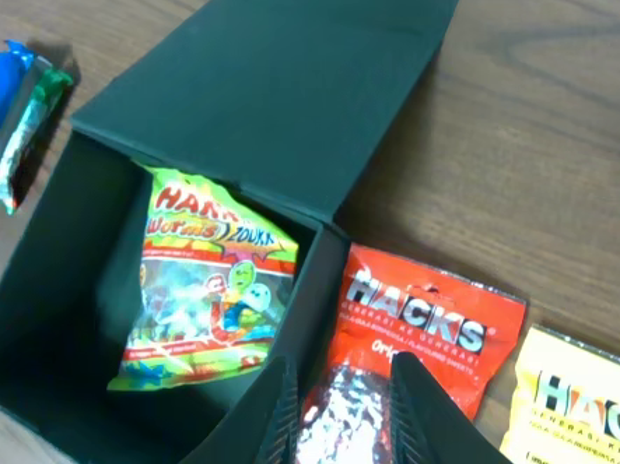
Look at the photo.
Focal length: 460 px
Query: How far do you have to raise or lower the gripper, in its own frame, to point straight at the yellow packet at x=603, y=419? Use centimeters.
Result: Down 12.9 cm.
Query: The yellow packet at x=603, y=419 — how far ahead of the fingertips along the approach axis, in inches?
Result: Approx. 4.2 in.
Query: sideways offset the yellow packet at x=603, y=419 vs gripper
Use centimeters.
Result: Right 14.5 cm.
